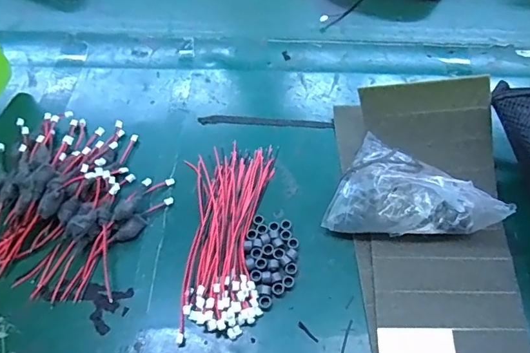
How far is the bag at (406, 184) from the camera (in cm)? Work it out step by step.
Edges: (363, 139), (514, 213)
True span ≈ 14.5 cm
Apparent span = √((514 - 363)² + (213 - 139)²) = 168 px
Focal length ≈ 450 px
Depth = focal length × true span / apparent span = 450 × 14.5 / 168 = 38.8 cm
